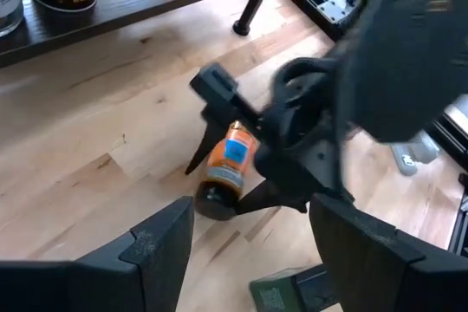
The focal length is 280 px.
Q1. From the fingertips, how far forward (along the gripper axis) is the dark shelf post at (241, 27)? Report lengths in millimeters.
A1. 421 mm.

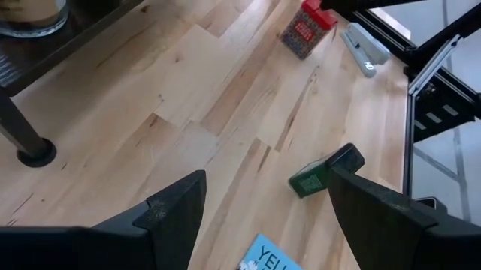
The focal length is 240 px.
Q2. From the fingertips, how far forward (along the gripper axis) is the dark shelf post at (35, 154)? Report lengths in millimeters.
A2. 110 mm.

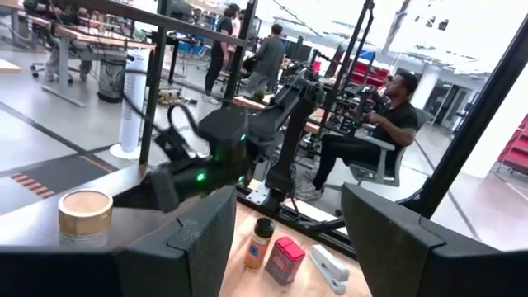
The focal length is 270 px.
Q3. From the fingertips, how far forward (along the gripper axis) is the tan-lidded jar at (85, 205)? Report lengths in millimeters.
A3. 205 mm.

